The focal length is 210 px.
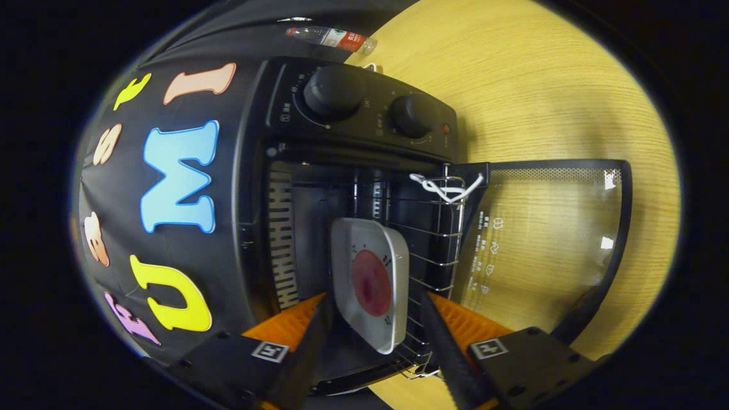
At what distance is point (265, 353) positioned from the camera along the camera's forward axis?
0.053 meters

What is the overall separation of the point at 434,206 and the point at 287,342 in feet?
0.513

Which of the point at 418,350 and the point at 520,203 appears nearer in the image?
the point at 520,203

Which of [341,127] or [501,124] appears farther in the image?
[501,124]

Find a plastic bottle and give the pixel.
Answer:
(332, 37)

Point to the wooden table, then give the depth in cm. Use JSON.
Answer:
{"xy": [526, 85], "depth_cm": 10.9}

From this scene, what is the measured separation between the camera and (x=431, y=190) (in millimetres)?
141

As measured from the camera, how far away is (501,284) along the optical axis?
141 mm

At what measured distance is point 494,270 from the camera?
0.488ft

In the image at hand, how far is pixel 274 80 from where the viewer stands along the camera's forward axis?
0.094 m

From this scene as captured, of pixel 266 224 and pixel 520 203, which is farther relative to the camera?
pixel 520 203

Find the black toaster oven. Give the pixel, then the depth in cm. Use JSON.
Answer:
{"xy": [361, 128], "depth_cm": 12.0}

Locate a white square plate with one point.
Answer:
[347, 245]

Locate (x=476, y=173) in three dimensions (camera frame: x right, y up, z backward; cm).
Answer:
(8.1, 2.7, -13.5)

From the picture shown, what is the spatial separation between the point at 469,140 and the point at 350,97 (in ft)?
0.423

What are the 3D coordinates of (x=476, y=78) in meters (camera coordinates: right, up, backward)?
(0.111, 0.154, -0.154)

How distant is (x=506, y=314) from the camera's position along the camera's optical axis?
13.0 cm

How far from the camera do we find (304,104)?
103 millimetres

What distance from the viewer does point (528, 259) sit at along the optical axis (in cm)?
12.2

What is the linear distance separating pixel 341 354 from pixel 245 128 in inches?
10.48

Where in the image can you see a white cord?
(447, 190)

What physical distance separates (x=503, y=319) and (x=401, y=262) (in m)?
0.125

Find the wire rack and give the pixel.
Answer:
(440,232)
